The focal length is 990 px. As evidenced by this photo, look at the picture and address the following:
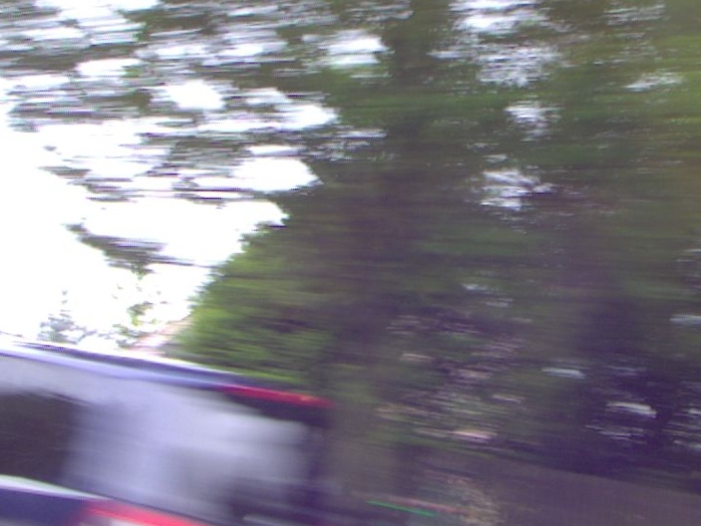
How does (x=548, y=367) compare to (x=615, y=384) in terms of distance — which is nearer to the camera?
(x=615, y=384)

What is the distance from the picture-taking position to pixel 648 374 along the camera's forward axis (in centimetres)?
963

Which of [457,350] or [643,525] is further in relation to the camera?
[457,350]

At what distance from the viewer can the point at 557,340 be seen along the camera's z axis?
911 cm

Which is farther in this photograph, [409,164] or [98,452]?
[409,164]

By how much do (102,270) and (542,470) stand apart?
17.8ft

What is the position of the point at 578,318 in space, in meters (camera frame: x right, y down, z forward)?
(1.99, 0.47, 8.54)

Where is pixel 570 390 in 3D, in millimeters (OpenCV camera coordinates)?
(2441, 1352, 10752)

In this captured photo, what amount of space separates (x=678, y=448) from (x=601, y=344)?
1.43 meters

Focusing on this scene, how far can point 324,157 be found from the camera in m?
6.25

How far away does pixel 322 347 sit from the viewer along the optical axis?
11.4m

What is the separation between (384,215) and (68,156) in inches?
89.7

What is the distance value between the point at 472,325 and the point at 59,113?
6655 millimetres

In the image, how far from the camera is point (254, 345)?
469 inches

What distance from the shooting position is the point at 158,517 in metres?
3.49

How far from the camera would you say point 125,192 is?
25.6 ft

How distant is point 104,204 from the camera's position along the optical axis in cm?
755

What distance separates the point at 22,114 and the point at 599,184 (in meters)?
3.80

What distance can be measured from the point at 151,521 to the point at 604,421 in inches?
323

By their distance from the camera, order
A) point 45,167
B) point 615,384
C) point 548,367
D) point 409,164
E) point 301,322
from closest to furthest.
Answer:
point 409,164 → point 45,167 → point 615,384 → point 548,367 → point 301,322

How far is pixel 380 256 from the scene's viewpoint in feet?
20.0

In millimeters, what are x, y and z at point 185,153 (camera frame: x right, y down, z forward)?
(-1147, -721, 7228)

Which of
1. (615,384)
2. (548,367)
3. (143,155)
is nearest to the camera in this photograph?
(143,155)
